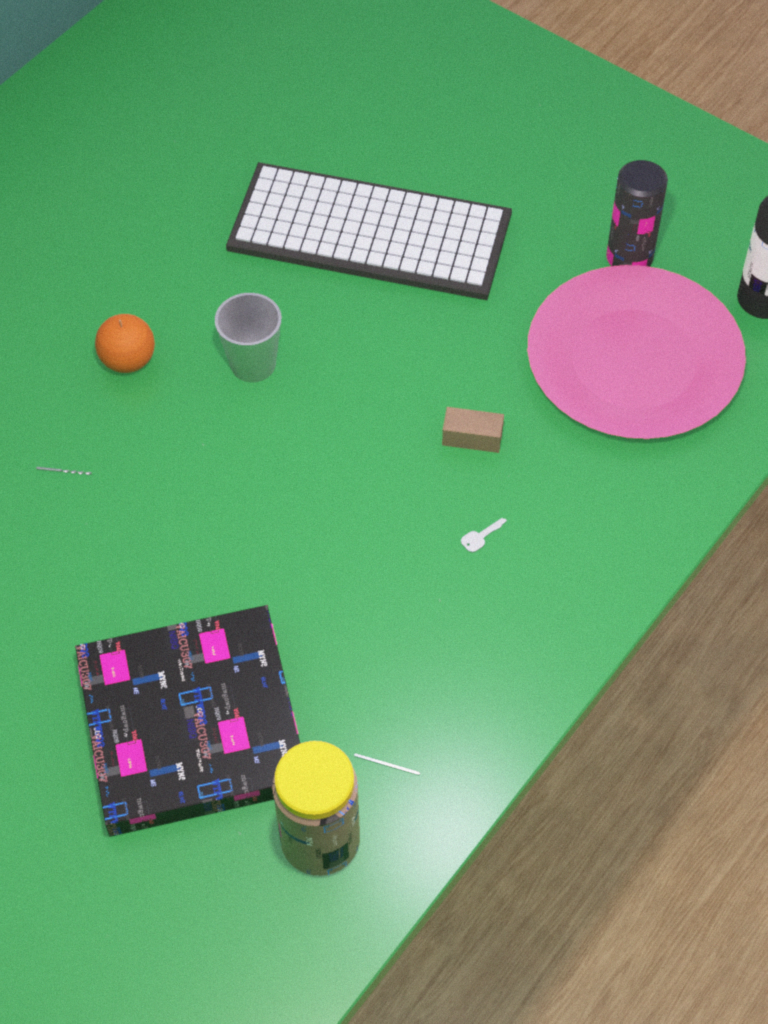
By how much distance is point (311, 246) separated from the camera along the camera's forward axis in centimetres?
200.3

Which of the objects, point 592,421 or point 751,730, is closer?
point 592,421

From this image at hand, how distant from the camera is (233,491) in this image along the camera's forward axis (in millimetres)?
1849

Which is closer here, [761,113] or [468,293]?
[468,293]

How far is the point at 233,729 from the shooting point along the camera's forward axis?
1.67 m

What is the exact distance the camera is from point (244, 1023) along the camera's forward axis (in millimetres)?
1555

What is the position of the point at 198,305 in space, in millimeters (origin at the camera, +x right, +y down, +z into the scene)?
(-205, -228, 1981)

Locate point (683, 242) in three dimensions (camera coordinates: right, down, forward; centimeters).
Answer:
(33.9, -30.5, 202.4)

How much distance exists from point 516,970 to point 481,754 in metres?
0.90

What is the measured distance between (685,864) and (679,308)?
3.128ft

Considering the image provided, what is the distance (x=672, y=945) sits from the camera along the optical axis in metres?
2.50

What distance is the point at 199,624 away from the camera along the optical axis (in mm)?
1731

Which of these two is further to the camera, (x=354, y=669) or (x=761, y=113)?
(x=761, y=113)

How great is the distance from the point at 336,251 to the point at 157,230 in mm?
211

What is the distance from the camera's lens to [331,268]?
199.9 cm

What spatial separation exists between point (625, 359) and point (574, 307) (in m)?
0.08

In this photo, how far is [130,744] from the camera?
1.66m
